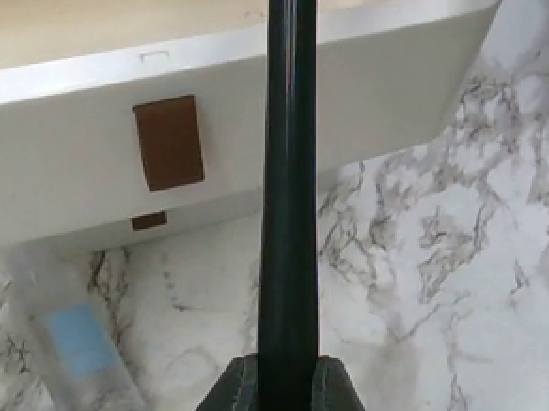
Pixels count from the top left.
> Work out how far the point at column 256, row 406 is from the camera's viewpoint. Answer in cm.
Approximately 11.9 cm.
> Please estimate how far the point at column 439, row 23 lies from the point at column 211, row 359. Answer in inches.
Approximately 9.5 in.
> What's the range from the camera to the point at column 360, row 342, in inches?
Approximately 17.1 in.
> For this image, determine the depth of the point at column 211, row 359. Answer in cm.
Approximately 42.4 cm.
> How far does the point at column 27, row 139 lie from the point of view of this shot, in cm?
Approximately 24.2 cm.
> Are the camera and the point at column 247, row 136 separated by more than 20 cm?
Yes.
